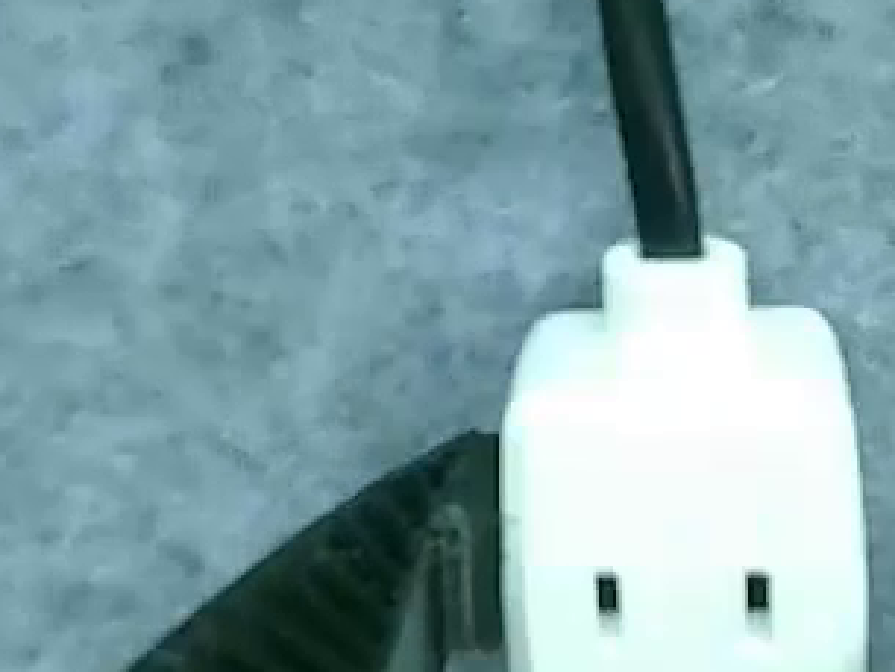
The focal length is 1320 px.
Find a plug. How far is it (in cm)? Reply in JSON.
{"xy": [682, 479], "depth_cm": 10.6}
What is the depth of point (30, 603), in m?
0.15
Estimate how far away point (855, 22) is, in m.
0.12
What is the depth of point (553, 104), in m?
0.13
